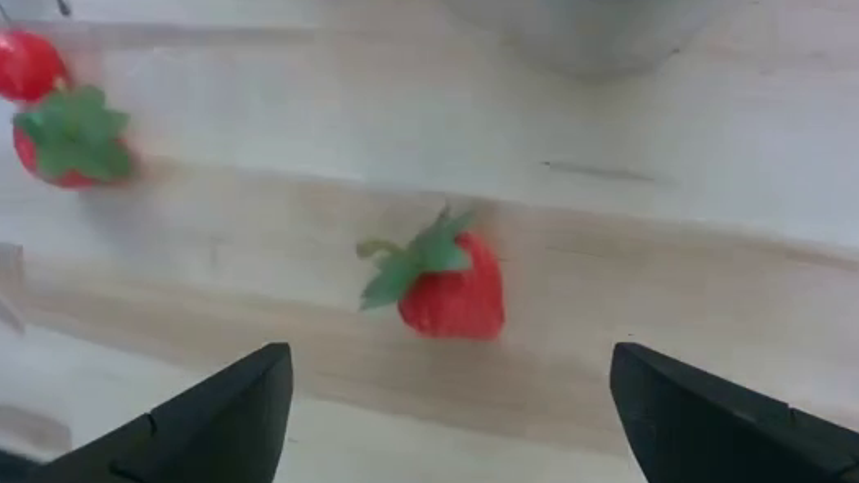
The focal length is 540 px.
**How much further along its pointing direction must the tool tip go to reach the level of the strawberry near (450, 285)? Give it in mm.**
36 millimetres

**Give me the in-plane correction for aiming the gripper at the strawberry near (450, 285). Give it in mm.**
Left: 1 millimetre, up: 3 millimetres

